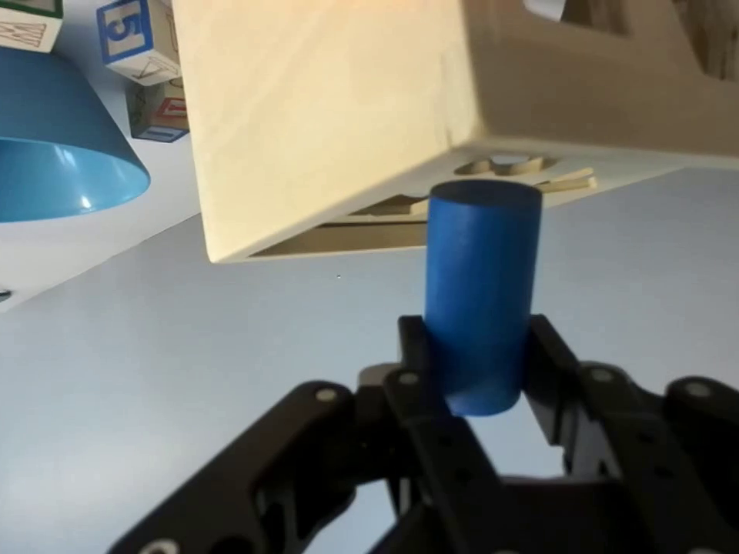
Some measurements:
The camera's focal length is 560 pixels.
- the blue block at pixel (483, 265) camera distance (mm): 139
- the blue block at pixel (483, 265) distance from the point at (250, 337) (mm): 578
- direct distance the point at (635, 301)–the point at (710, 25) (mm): 229
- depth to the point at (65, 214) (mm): 395
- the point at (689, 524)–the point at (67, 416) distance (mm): 1310
